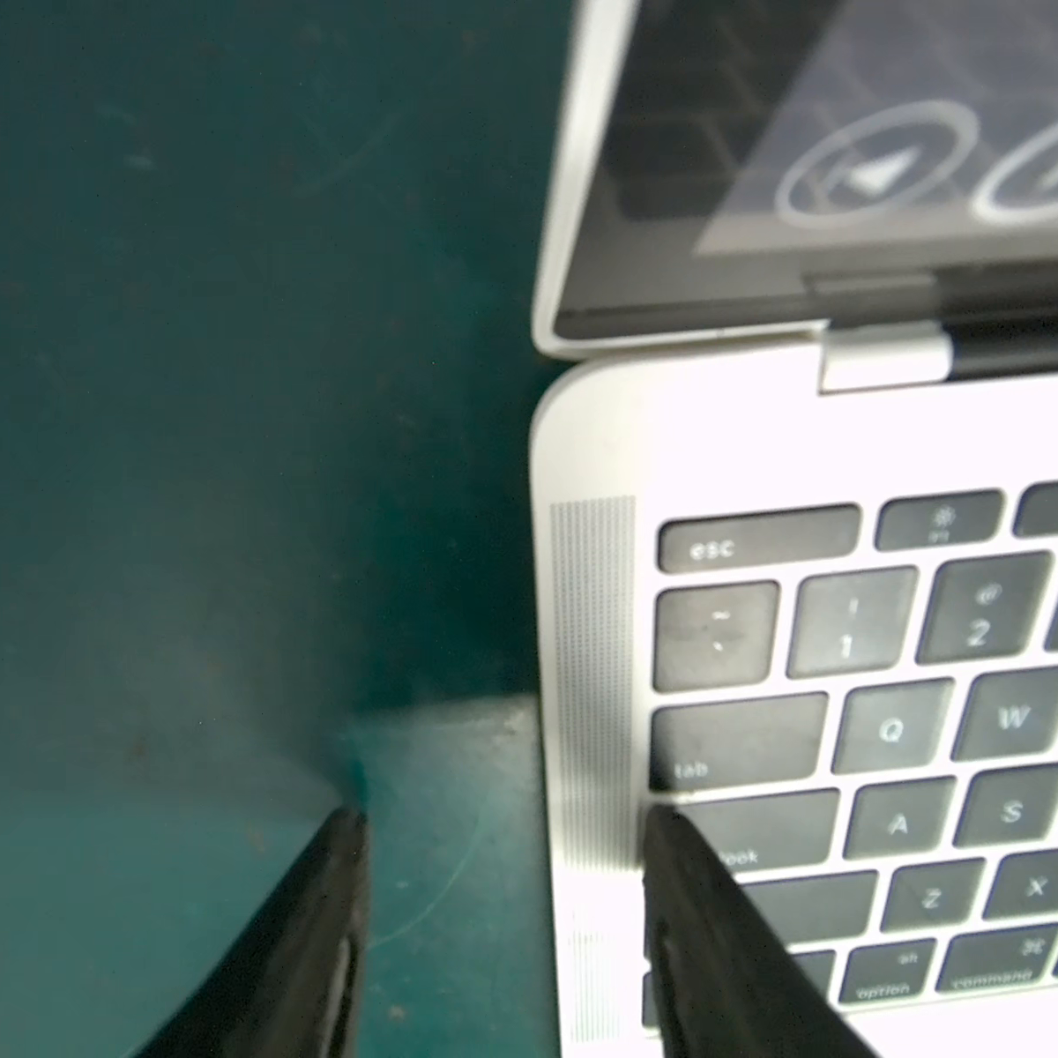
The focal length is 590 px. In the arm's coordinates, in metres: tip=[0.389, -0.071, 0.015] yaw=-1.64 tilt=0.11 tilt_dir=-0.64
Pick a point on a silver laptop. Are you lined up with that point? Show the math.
Silver laptop: pixel (949, 438)
Spot straight below the gripper: (507, 812)
Offset right in the picture ~ 0.056 m
Offset up in the picture ~ 0.063 m
Picture right, in the arm's axes = (cos(yaw), sin(yaw)) = (cos(-1.64), sin(-1.64)) = (-0.069, -0.998)
Picture up, in the arm's axes = (-sin(yaw), cos(yaw)) = (0.998, -0.069)
Move = offset right * picture right + offset up * picture up = 0.056 * (-0.069, -0.998) + 0.063 * (0.998, -0.069) = (0.059, -0.060) m
New position = tip + move = (0.389, -0.071) + (0.059, -0.060) = (0.448, -0.131) m
Distance to move = sqrt(0.059**2 + (-0.060)**2) = 0.084 m
Lined up (within 0.02 m)? 0.084 >= 0.02, so no
